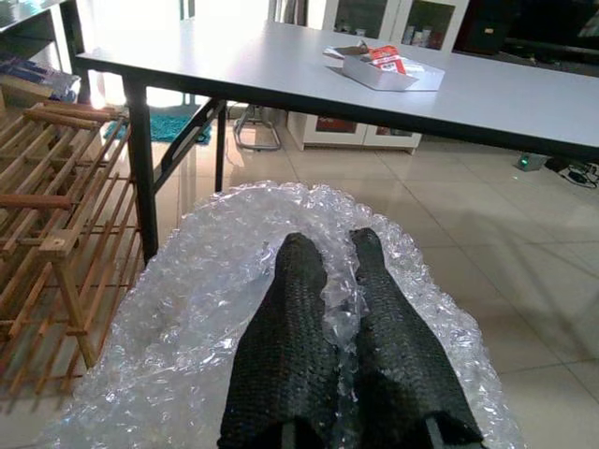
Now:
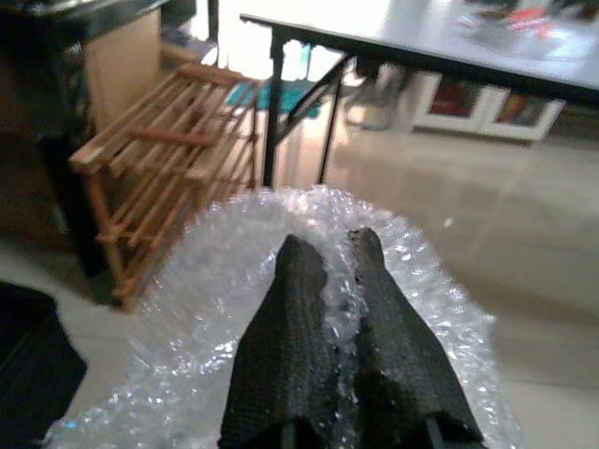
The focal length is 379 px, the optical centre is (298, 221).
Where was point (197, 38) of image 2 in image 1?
[56, 70]
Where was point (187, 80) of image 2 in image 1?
[42, 123]
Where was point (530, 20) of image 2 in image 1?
[387, 56]
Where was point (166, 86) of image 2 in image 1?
[12, 133]
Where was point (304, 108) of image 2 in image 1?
[183, 148]
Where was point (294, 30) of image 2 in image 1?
[152, 73]
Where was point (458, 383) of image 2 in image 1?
on the gripper
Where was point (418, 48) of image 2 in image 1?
[288, 87]
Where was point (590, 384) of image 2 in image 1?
hidden
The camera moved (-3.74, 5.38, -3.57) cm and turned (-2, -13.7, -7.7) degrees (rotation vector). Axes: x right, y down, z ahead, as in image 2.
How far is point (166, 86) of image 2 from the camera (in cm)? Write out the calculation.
Same point in image 1: (12, 133)
Lens distortion: small
Without the rotation = (12, 133) rotated by (2, 13.7, 7.7) degrees = (145, 104)
Shift in x = 145 − 166 = -21 px
Pixels from centre = 145 − 298 = -153 px
Depth = (focal length × move right − pixels from centre × move ahead) ÷ shift = (379 × (-3.74) − (-153) × (-3.57)) ÷ (-21) = (-1417.46 − 546.21) ÷ (-21) = -1963.67 ÷ (-21) = 93.5 cm
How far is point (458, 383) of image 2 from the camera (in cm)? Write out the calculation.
Same point in image 1: it moves with the camera, so can't triangulate
Depth by eye ≈ 6.1 cm
